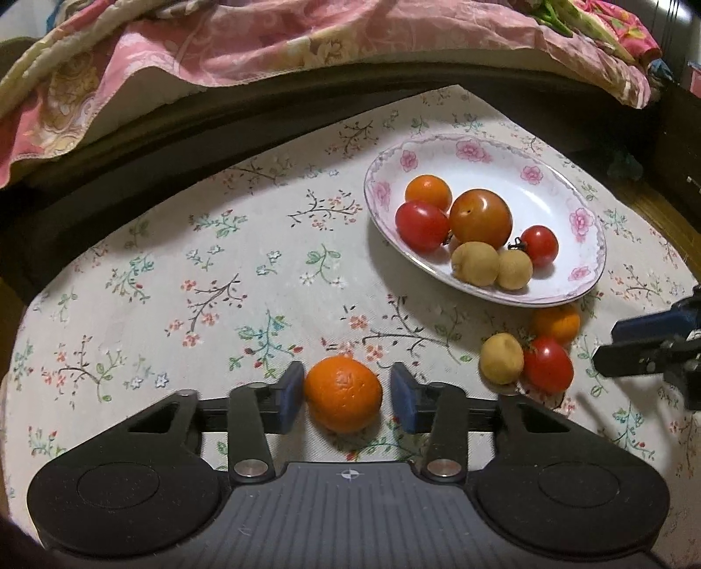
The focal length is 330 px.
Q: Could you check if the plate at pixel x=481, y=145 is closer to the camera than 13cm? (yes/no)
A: No.
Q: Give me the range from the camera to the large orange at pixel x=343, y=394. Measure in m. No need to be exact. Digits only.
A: 0.13
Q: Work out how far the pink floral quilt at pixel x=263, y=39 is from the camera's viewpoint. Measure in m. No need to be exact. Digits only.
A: 0.21
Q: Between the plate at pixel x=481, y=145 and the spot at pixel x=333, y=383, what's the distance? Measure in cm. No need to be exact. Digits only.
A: 25
